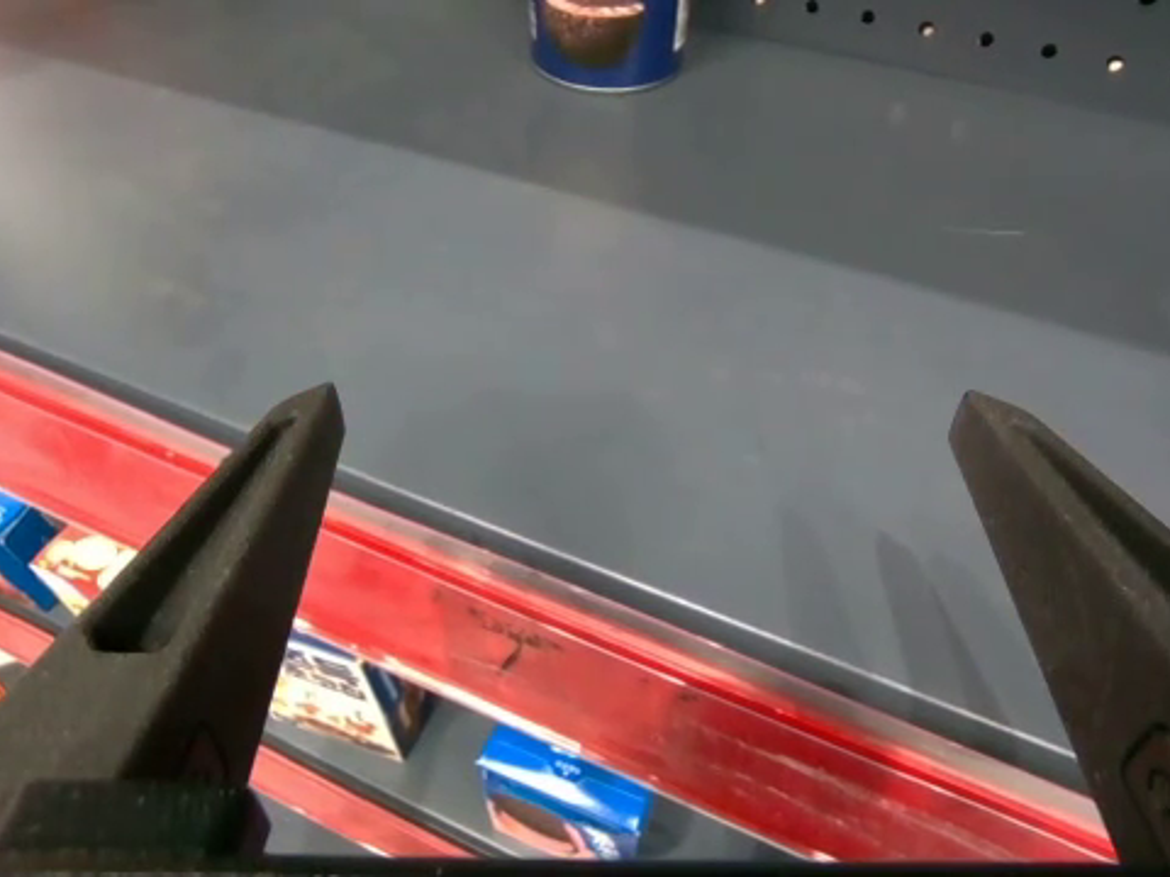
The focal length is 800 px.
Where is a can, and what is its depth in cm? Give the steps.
Pixel: (608, 40)
Endpoints: (532, 46), (683, 46)
Size in pixels = 683 − 532 = 151 px
True size ≈ 5.9 cm
Depth = focal length × true size / size in pixels = 800 × 5.9 / 151 = 31.3 cm
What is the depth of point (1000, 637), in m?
0.162
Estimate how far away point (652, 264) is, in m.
0.231
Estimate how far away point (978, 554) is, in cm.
17.4
